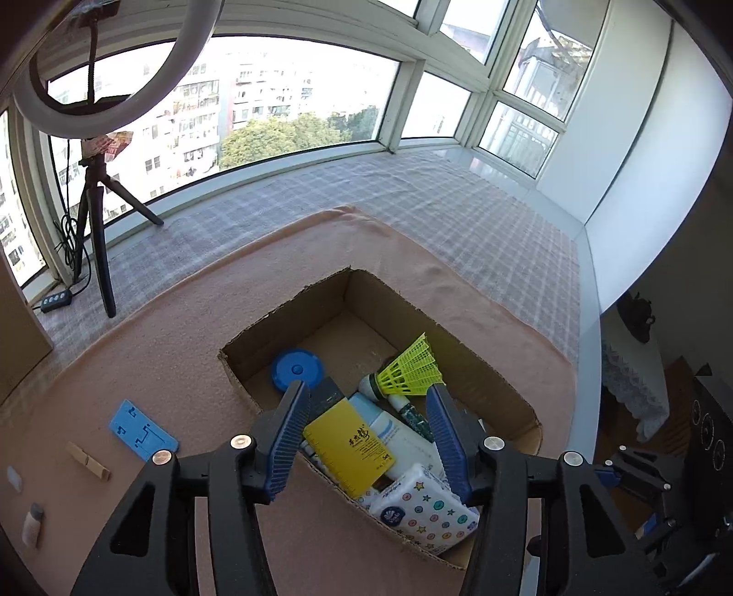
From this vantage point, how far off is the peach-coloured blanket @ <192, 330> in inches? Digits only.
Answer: 10.3
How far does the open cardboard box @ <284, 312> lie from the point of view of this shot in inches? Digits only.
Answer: 9.5
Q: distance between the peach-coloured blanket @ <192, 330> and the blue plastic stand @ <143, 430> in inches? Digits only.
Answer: 4.8
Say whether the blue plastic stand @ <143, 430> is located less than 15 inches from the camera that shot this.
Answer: yes
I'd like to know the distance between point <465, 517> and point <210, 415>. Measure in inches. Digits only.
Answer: 9.1
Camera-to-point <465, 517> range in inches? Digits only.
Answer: 6.2
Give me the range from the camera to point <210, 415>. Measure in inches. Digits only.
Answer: 8.5
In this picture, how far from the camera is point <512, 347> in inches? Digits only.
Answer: 14.2
